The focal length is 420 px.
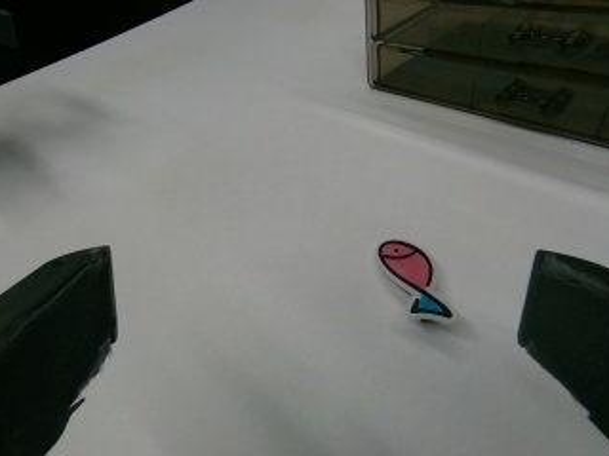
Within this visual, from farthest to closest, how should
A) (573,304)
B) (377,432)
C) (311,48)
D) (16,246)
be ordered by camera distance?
(311,48) > (16,246) > (377,432) > (573,304)

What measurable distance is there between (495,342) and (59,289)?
0.496 feet

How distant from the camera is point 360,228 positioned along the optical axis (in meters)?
0.216

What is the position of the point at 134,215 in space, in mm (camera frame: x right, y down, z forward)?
(-108, -8, 255)

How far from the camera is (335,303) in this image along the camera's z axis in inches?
7.29

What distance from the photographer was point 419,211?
218mm

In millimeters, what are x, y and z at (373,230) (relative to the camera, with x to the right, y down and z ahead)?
(35, 1, 213)

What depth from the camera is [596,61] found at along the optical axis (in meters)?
0.212

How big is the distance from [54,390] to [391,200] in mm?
190

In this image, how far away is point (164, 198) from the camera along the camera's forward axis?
0.263 m

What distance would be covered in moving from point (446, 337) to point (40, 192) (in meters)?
0.291

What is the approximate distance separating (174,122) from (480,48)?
230 millimetres

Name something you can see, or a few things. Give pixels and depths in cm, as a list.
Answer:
- drawer fronts (541, 65): 22.9 cm
- fish (413, 280): 18.1 cm

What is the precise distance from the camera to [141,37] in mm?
531

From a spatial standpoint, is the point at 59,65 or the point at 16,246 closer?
the point at 16,246

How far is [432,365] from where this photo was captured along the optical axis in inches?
6.23

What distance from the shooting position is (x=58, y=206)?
0.911ft

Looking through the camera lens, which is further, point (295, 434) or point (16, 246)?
point (16, 246)
